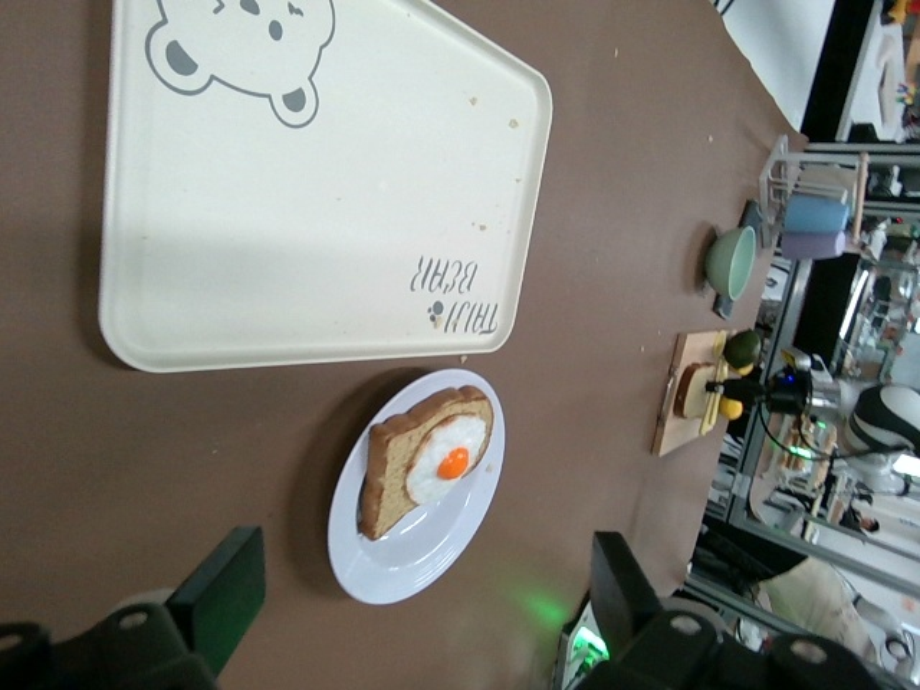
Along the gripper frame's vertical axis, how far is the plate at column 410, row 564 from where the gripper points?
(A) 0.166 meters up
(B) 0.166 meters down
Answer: (B)
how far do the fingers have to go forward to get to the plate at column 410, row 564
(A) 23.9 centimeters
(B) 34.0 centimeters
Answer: (B)
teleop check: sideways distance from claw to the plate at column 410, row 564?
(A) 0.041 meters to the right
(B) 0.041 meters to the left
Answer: (B)
